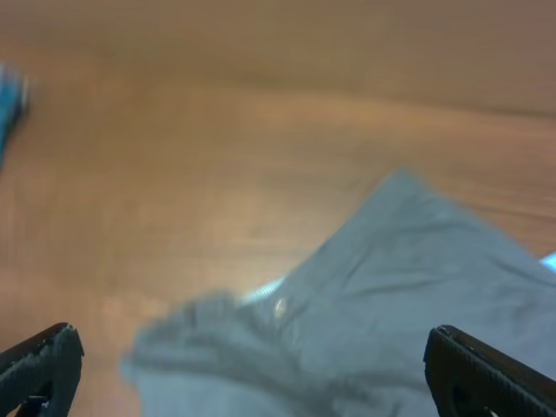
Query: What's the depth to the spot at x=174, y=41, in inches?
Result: Roughly 21.7 inches from the viewpoint.
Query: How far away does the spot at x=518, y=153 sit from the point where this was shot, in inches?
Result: Roughly 22.0 inches.
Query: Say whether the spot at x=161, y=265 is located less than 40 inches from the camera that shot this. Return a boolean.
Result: true
